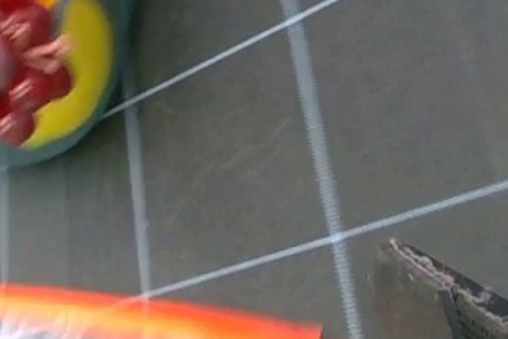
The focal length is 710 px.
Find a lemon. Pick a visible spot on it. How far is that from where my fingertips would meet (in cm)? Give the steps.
Where the fingertips would meet: at (171, 259), depth ~ 14.9 cm
Lemon: at (87, 29), depth ~ 34.7 cm
Ahead = object depth - fingertip depth = 34.7 - 14.9 = 19.8 cm
Right of the fingertips ~ -4.5 cm
Down from the fingertips ~ -8.9 cm
Total distance = sqrt(ahead**2 + right**2 + down**2) = sqrt(19.8**2 + (-4.5)**2 + (-8.9)**2) = 22.2 cm
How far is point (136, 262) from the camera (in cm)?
35.6
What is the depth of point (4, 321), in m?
0.409
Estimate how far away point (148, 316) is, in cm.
34.2
